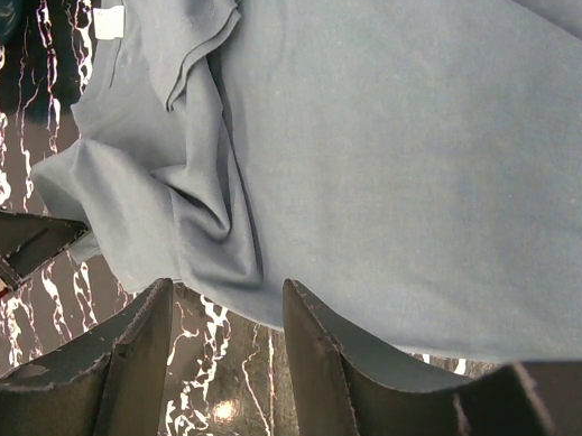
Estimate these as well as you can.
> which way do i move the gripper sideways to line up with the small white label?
left
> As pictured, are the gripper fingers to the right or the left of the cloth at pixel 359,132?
left
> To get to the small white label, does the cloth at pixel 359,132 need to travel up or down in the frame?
up
